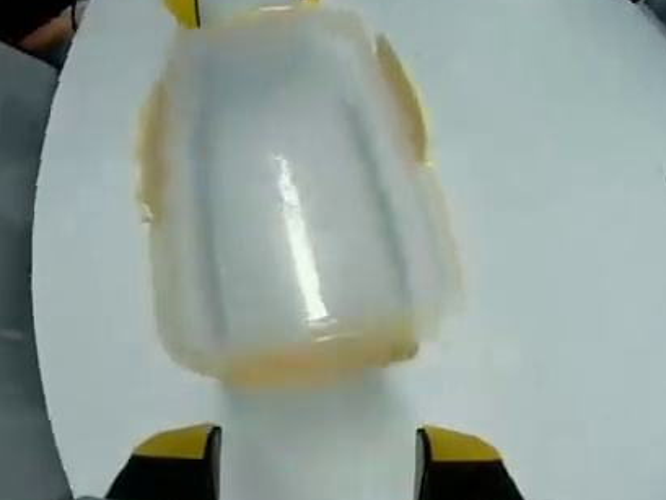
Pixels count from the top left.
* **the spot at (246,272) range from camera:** 182 mm
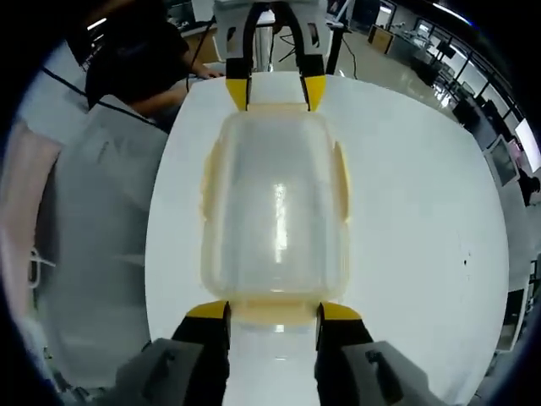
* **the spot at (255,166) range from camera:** 182 mm
